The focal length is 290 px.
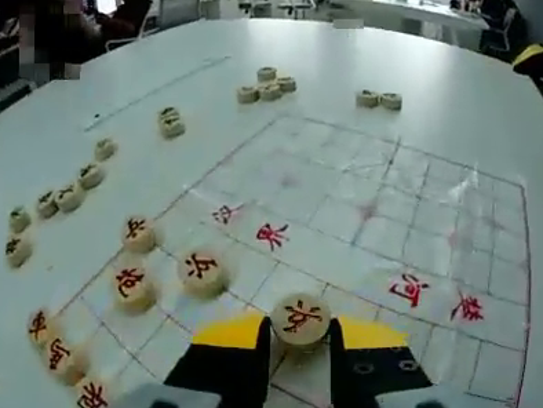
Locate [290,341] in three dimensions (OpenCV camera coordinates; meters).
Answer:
(0.007, 0.056, 0.109)

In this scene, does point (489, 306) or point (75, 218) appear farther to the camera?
point (75, 218)

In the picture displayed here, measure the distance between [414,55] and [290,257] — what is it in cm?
49.7

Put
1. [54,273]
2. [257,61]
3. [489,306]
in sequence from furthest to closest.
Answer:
[257,61], [54,273], [489,306]

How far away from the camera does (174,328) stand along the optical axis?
5.31 inches

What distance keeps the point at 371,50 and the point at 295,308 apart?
52.0 cm

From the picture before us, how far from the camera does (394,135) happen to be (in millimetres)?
247

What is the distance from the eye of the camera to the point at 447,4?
9.154ft

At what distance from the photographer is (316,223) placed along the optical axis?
18.0 cm

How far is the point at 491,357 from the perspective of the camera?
0.101 m

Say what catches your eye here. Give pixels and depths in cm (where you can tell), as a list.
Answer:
- white table [8, 160]
- chessboard sheet [381, 222]: 17.6 cm

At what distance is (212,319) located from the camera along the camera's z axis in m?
0.139

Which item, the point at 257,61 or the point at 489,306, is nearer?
the point at 489,306

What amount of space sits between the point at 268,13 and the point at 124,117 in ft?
14.651

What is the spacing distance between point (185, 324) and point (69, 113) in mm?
429

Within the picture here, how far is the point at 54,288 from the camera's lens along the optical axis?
5.95 inches

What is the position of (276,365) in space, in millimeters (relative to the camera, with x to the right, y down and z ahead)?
(1, 74, 119)

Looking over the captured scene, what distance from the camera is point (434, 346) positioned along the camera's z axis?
0.114 metres
